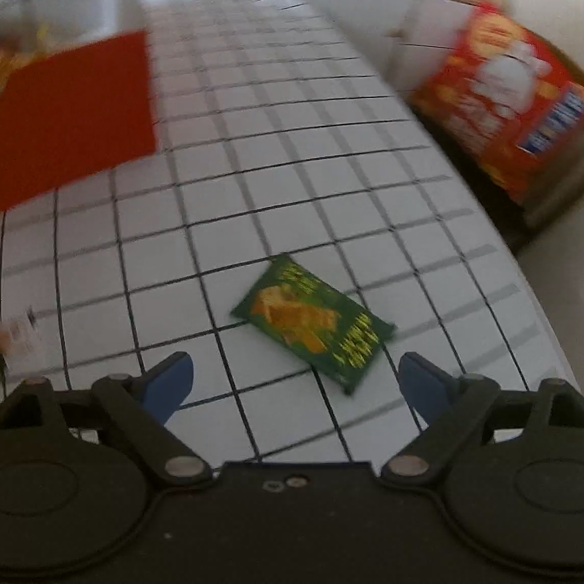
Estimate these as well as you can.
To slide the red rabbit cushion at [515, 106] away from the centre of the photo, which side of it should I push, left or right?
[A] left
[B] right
[A]

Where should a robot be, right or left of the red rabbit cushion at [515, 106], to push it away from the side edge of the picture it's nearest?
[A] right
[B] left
[A]

